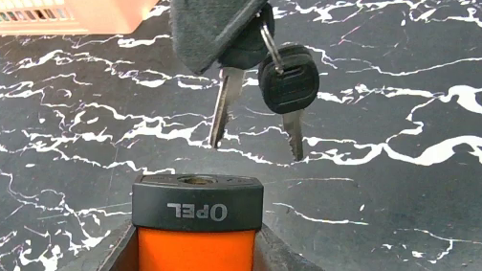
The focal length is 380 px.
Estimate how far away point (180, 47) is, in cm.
12.3
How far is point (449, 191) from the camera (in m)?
0.194
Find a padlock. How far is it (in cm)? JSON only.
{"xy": [198, 221], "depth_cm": 12.5}
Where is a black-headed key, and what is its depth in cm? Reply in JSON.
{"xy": [289, 81], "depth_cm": 13.8}
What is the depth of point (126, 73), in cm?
36.8
